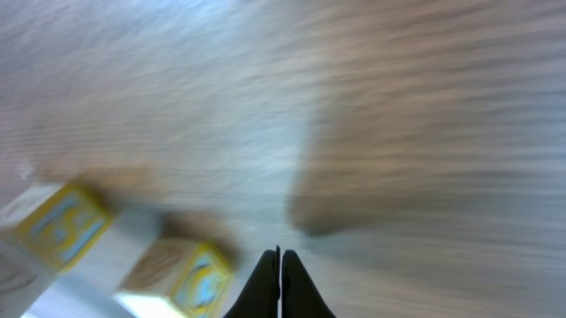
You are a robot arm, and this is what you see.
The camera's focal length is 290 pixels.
depth excess of the spot at (x=183, y=292) over the spot at (x=496, y=271) = 3.0cm
the spot at (x=126, y=87) or the spot at (x=337, y=64) nearer camera = the spot at (x=337, y=64)
measured distance the spot at (x=522, y=210) to the spot at (x=337, y=64) = 5.7cm
depth gap the spot at (x=157, y=199) vs the spot at (x=522, y=210) = 5.2cm
depth at the spot at (x=179, y=271) = 11.6cm
distance from the spot at (x=183, y=292) to the spot at (x=157, y=199) = 3.9cm
